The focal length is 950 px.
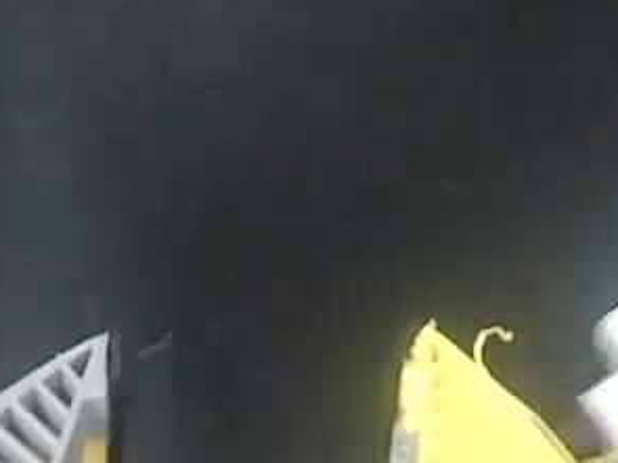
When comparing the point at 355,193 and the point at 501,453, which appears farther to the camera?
the point at 355,193

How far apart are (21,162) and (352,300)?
5.5 cm

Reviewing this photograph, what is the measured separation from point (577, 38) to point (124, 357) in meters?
0.084

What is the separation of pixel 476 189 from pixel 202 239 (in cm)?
4.3

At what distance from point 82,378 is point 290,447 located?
4.8 centimetres

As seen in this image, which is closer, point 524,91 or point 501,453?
point 501,453

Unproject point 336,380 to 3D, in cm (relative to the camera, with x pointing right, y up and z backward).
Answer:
(0.4, -2.3, -15.0)

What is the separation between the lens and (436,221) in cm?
15.0

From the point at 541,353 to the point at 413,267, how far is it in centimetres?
2.5

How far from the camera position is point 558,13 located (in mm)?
149

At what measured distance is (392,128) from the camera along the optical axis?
147 mm

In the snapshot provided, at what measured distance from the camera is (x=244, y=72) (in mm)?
142

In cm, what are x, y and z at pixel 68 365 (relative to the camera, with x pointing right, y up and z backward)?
(-2.9, -1.6, -11.3)

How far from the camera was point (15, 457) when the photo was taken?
0.323 ft

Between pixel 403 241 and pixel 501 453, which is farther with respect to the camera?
pixel 403 241

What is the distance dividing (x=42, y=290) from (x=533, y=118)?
79 millimetres

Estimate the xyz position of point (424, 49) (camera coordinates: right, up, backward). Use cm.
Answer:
(1.7, 2.8, -14.7)

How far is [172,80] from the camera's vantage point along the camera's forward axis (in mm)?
140

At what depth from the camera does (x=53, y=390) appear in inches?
4.37

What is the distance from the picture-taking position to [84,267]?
141mm

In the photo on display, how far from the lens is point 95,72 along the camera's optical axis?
0.453 feet
